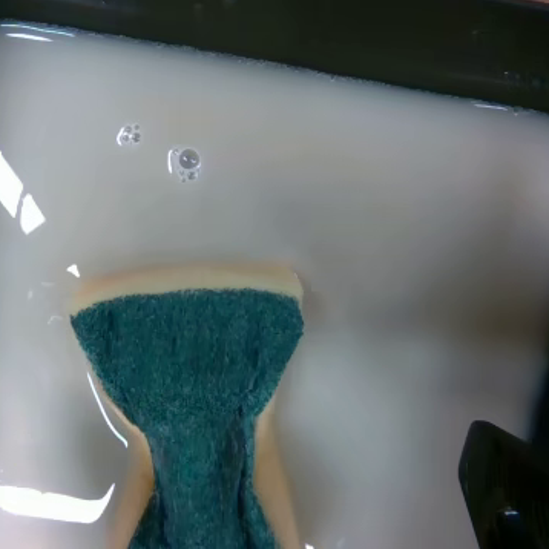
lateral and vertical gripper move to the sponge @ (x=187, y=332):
0.005 m to the left and 0.013 m up.
